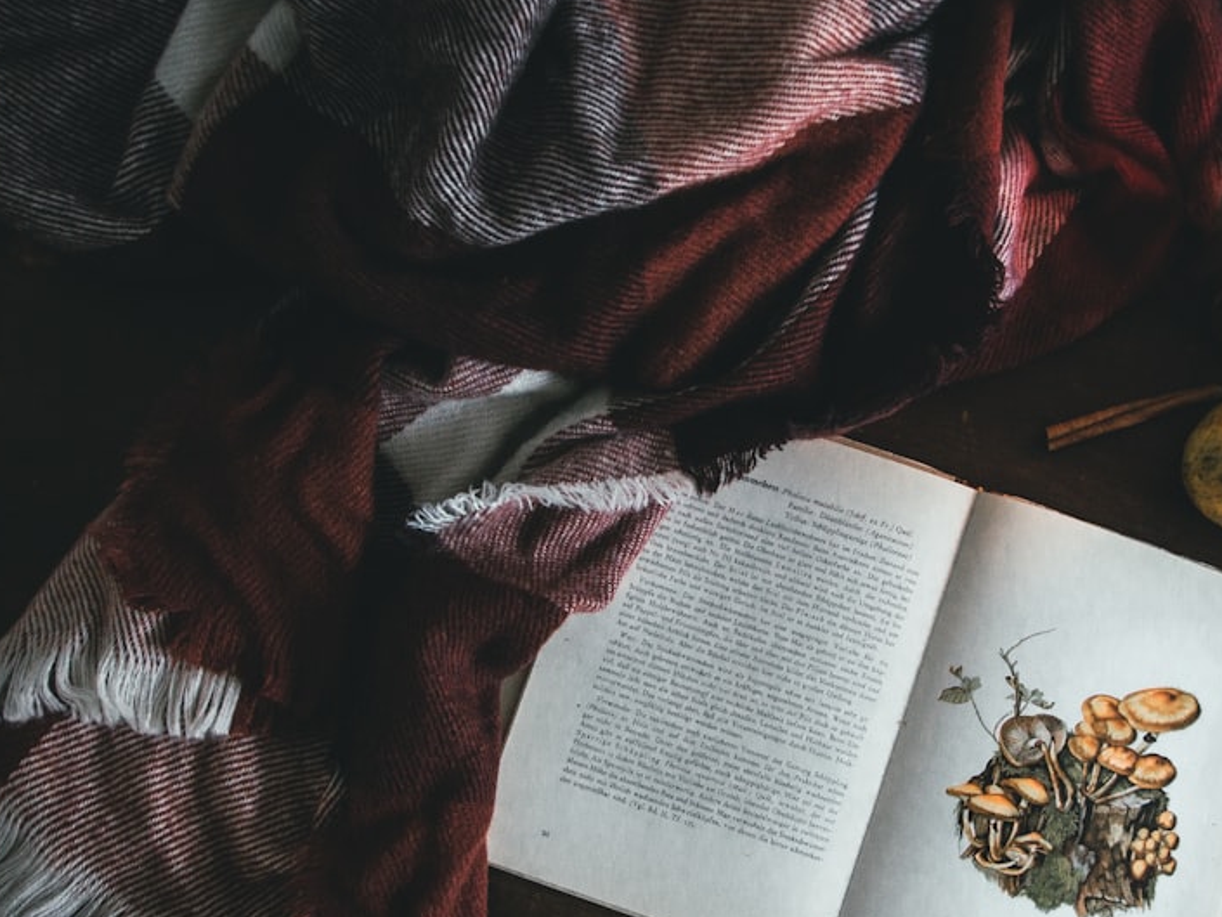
Query: Compute the depth of the book page at pixel (1075, 888) in camera coordinates.
A: 40.7 cm
B: 62.9 cm
Result: B
Query: Checking: how far is the left book page at pixel (735, 702) from the point at (552, 533)?
A: 6.1 cm
B: 3.5 cm
C: 10.8 cm
D: 2.0 cm
Result: C
Query: Distance, the book page at pixel (1075, 888) to the open book at pixel (921, 754)?
A: 8.7 cm
B: 15.6 cm
C: 4.9 cm
Result: A
Query: Tell me how far into the scene the point at (552, 533) sits, measured from the camera.
A: 29.3 cm
B: 61.5 cm
Result: B
Query: How far would I have to move to get from the point at (588, 806) to the point at (25, 42) in a straight line?
A: 24.3 cm
B: 40.0 cm
Result: B
Query: Depth to the open book, please.
A: 126.6 cm
B: 63.4 cm
Result: B
